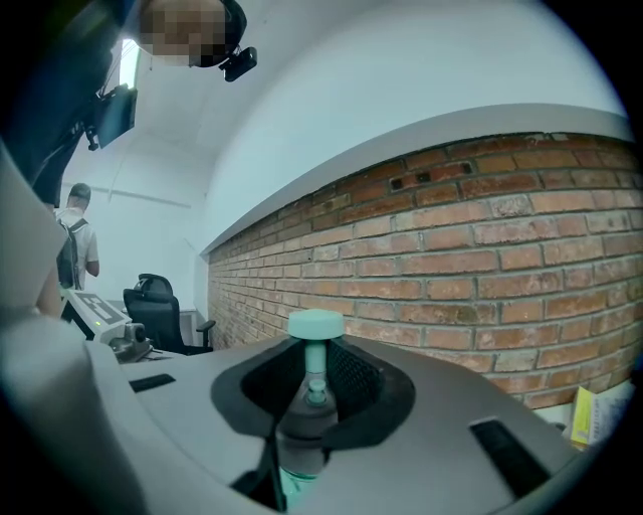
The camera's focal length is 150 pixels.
please estimate depth for the spot at x=379, y=196
Report lengths in centimeters.
41.2
please estimate depth for the spot at x=227, y=292
Report lengths in centimeters.
119.8
please estimate depth for the spot at x=195, y=229
Report lengths in centimeters.
185.0
please estimate depth for the spot at x=420, y=133
Report lengths in centimeters.
24.3
